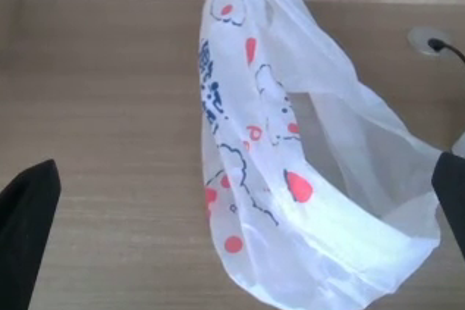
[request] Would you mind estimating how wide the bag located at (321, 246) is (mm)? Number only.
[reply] 288
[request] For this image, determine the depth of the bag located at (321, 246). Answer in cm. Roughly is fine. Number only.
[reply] 40
